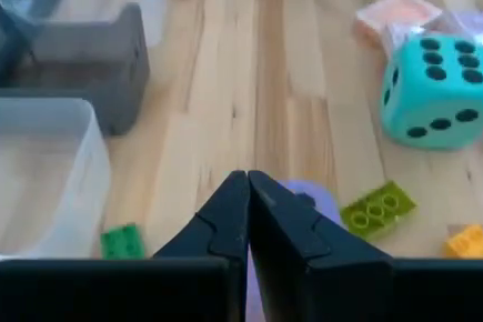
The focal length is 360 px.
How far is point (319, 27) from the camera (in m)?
0.481
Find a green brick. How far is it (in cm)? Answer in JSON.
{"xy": [372, 215], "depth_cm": 29.7}
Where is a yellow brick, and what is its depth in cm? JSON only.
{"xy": [471, 244], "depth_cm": 27.4}
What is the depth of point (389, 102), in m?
0.351
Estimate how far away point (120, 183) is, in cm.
35.6
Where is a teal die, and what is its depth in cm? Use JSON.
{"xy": [443, 78], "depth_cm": 30.3}
